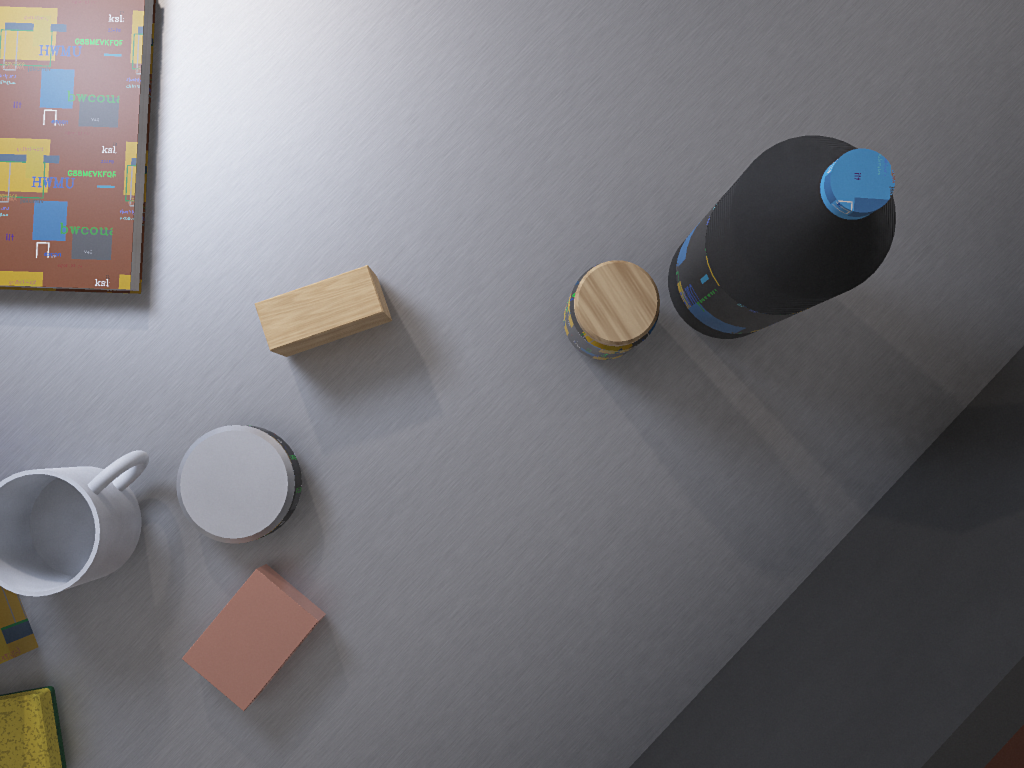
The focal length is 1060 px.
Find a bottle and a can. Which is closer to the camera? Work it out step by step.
Bottle: pixel (785, 237), depth: about 53.8 cm
Can: pixel (238, 483), depth: about 75.6 cm
Compare the depths: 53.8 < 75.6
Answer: bottle
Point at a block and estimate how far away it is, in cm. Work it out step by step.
Pixel: (253, 636)
Opposite edges: (213, 685), (294, 587)
Span in the image = sqrt((294 - 213)^2 + (685 - 587)^2) = 127 px
Real span: about 8.8 cm
Depth = focal length * real span / span in the image = 1060 * 8.8 / 127 = 73.4 cm
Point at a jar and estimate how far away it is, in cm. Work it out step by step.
Pixel: (611, 310)
Opposite edges: (579, 278), (641, 340)
Span in the image = sqrt((641 - 579)^2 + (340 - 278)^2) = 88 px
Real span: about 5.7 cm
Depth = focal length * real span / span in the image = 1060 * 5.7 / 88 = 68.7 cm
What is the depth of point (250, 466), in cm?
75.7
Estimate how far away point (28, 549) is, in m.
0.774
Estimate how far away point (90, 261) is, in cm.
77.6
